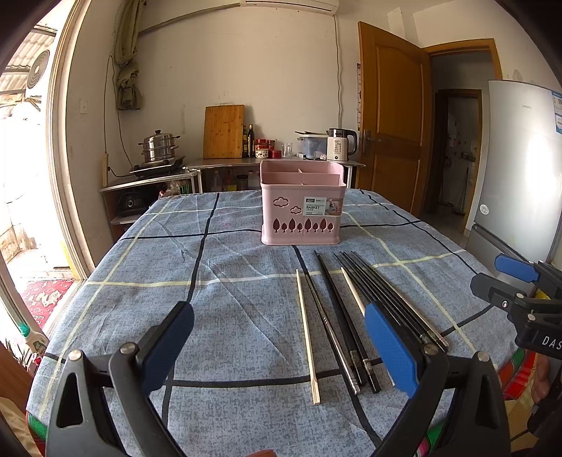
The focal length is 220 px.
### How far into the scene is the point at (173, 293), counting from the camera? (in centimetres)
About 26.1 cm.

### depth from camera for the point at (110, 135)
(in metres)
Roughly 1.056 m.

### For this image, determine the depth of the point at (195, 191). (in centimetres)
It's about 126.1 cm away.

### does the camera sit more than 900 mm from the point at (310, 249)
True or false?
false

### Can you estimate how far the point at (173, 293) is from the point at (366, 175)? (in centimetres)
I get 158.6 cm.

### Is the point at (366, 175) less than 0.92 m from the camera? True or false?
false

